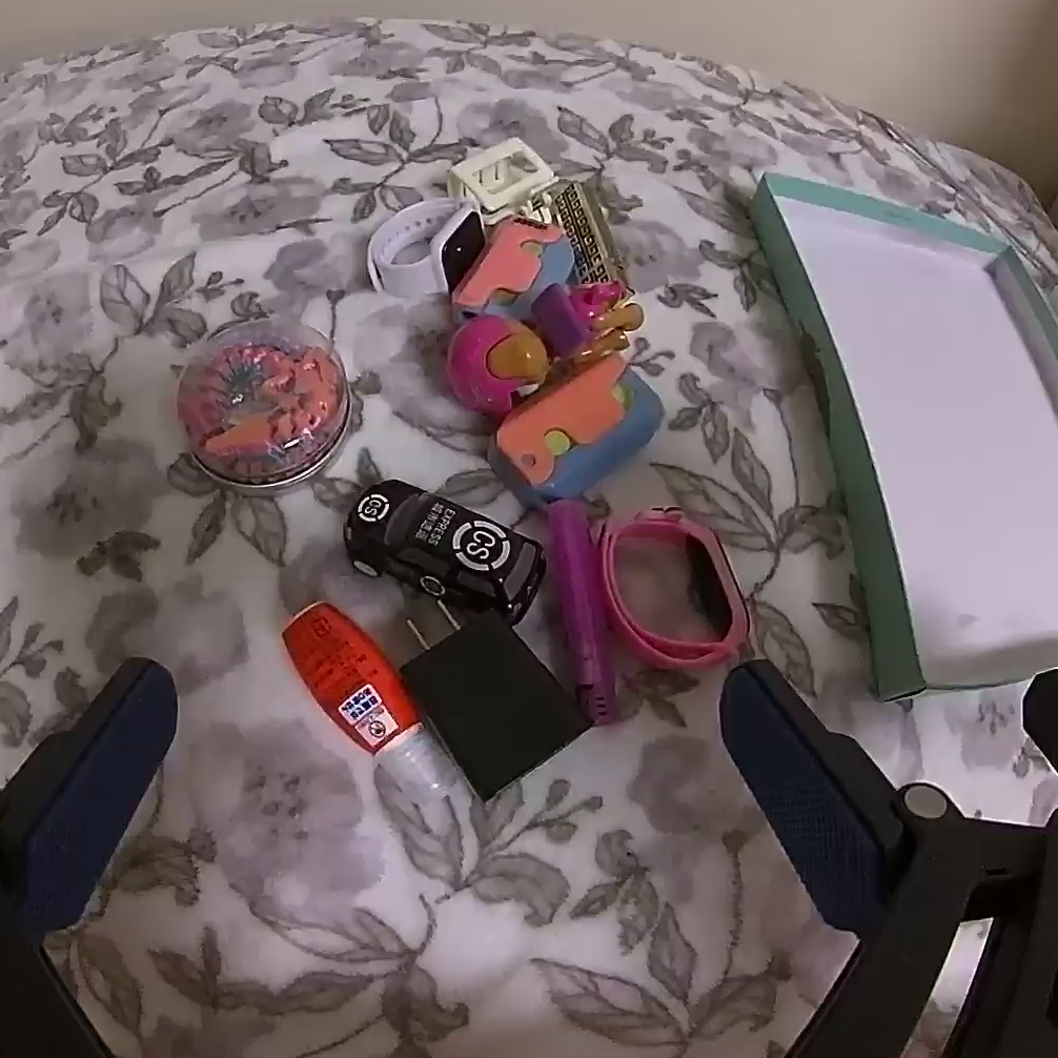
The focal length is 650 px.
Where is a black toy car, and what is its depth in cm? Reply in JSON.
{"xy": [403, 533], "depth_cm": 22.0}
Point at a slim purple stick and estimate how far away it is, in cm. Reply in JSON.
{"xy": [566, 519], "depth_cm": 22.9}
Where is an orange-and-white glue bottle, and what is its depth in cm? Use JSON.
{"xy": [339, 660], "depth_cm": 20.2}
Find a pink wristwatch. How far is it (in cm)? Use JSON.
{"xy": [718, 594], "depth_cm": 22.1}
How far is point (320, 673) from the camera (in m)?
0.203
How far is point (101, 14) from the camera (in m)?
0.465
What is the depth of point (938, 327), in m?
0.303
